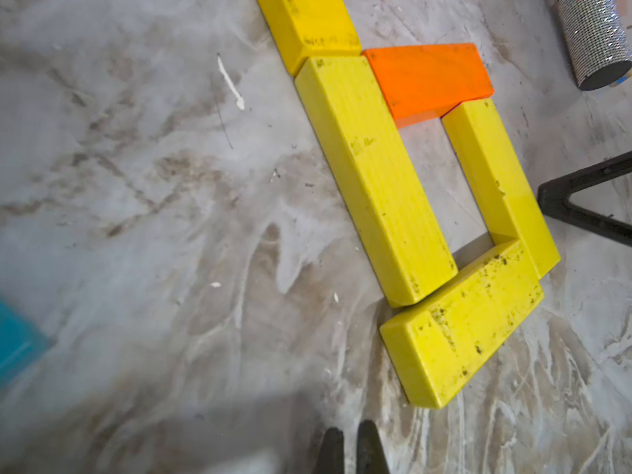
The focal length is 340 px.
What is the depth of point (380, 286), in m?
0.128
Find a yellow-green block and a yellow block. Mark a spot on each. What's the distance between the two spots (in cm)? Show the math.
Yellow-green block: at (442, 338), depth ≈ 11.8 cm
Yellow block: at (339, 90), depth ≈ 12.1 cm
Difference in the image plane ≈ 9.0 cm
Depth difference = 12.1 − 11.8 = 0.3 cm
Straight-line distance = √(difference in the image plane² + depth difference²) = √(9.0² + 0.3²) = 9.0 cm
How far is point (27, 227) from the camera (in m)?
0.077
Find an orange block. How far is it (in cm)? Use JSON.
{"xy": [429, 78], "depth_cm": 15.5}
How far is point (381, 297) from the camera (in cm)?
12.7
